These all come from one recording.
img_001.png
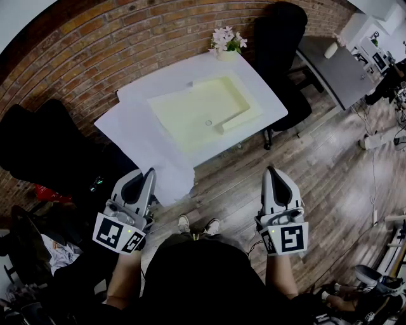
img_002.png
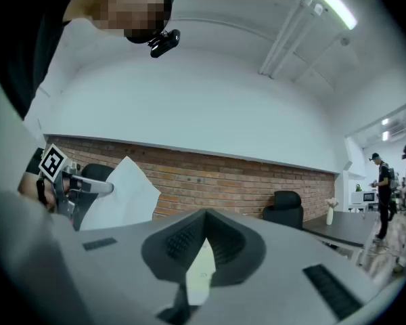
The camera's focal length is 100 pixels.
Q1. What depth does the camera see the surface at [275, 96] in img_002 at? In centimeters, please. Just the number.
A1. 103.8

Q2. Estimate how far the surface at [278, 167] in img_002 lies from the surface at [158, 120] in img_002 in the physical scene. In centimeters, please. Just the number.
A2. 131.3

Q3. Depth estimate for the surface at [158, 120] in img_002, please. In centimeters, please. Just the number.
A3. 80.5

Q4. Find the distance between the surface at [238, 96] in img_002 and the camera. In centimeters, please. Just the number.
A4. 95.0

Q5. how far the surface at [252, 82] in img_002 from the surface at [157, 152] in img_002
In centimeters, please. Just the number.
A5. 144.5

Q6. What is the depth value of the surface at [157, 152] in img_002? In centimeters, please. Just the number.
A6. 89.3

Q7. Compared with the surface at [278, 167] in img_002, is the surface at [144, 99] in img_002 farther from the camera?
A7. no

